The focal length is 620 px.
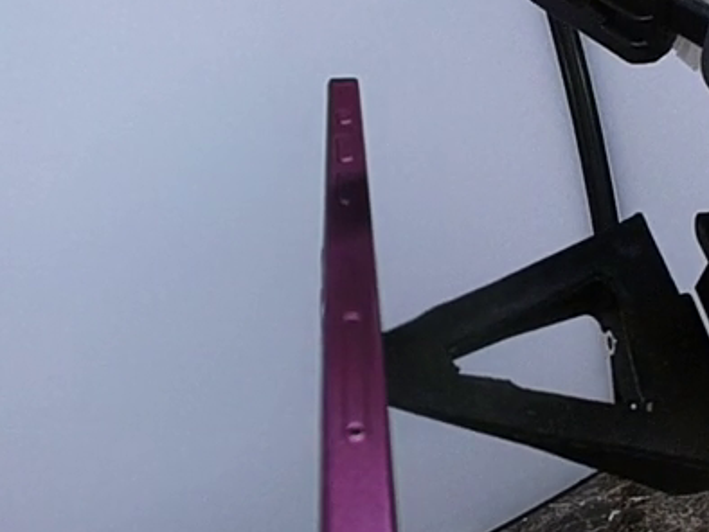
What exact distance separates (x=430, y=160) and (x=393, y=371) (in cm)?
63.1

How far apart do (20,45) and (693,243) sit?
32.85 inches

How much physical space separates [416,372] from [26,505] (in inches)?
22.07

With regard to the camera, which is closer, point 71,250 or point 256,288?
point 71,250

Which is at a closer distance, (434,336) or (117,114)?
(434,336)

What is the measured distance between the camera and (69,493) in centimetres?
54.0

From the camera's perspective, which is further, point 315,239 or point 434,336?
point 315,239

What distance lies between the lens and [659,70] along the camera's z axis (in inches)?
28.67

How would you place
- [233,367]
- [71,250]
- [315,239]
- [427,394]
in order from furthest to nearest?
[315,239]
[233,367]
[71,250]
[427,394]

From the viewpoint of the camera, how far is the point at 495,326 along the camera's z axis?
0.442 feet

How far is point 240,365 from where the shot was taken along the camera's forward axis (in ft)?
2.050

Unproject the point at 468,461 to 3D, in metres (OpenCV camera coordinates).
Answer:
(0.145, 0.245, 0.745)

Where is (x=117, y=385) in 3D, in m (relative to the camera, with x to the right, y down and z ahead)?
(-0.232, 0.116, 0.569)

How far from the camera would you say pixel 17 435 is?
522 millimetres

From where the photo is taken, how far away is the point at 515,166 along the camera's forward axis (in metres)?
0.793

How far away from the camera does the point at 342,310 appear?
0.266ft

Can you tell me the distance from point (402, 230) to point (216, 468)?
0.336m

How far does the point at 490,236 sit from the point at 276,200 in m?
0.284

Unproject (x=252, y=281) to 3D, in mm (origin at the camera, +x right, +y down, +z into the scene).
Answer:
(-105, 16, 634)

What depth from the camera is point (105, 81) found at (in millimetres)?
572

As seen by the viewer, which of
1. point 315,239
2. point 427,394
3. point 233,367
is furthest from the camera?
point 315,239

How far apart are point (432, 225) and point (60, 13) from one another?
0.483 metres

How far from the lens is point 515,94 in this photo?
2.618ft
